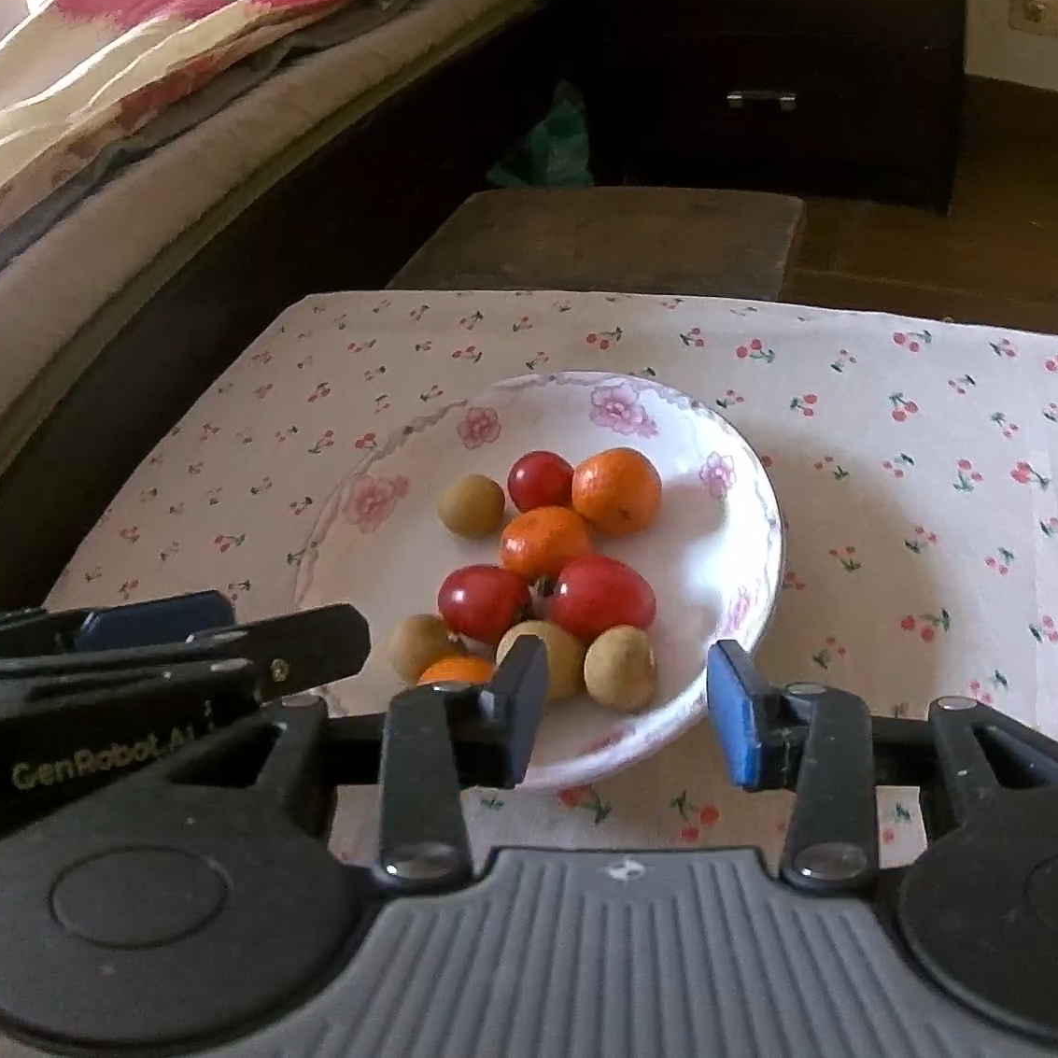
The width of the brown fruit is 2.4 cm.
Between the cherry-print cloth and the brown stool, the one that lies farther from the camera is the brown stool.
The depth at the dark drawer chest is 75.6 cm.
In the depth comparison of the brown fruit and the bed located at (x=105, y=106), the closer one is the brown fruit.
